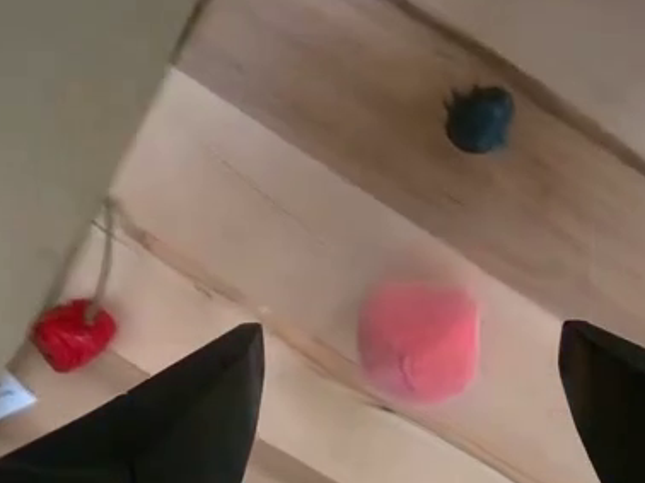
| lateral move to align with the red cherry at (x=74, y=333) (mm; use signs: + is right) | -91 |
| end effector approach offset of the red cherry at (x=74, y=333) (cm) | 4 |
